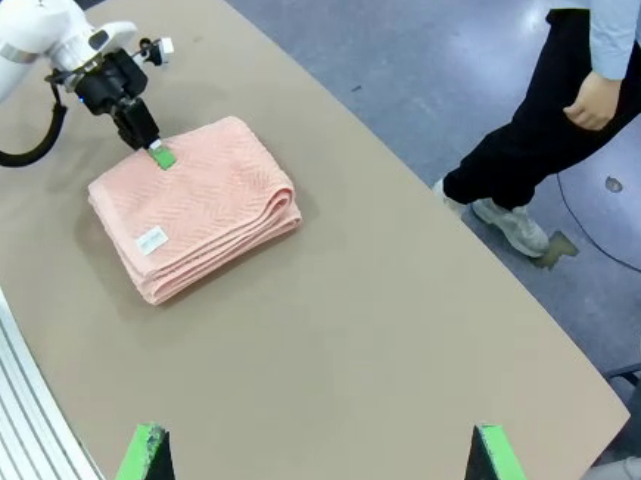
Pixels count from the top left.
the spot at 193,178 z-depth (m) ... 0.710
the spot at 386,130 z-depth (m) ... 1.958
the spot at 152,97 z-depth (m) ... 0.848
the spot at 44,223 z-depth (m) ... 0.729
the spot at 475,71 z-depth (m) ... 2.131
